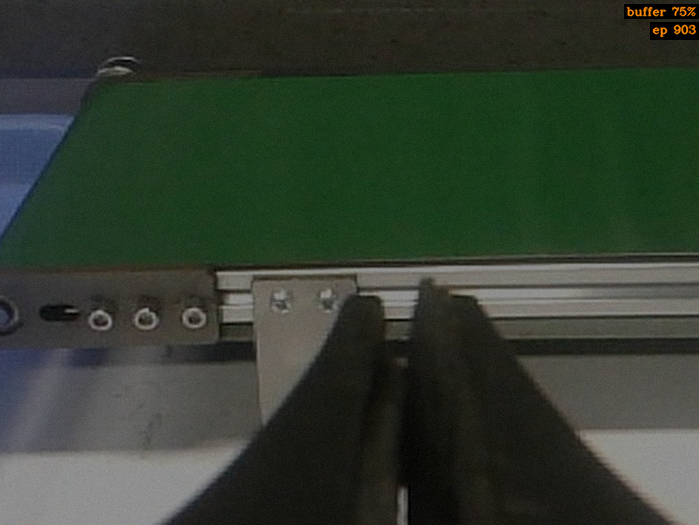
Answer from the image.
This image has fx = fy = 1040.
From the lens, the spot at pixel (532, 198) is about 36 centimetres away.
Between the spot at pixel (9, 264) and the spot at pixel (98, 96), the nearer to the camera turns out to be the spot at pixel (9, 264).
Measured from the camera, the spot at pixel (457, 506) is 8 centimetres away.
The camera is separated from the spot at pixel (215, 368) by 40 centimetres.
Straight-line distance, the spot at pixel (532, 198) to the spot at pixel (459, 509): 29 centimetres.
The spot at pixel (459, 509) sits 8 centimetres from the camera.
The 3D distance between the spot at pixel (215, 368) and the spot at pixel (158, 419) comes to 3 centimetres.
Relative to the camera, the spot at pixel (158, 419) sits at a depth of 38 centimetres.
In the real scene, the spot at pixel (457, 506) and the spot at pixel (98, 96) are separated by 39 centimetres, point to point.
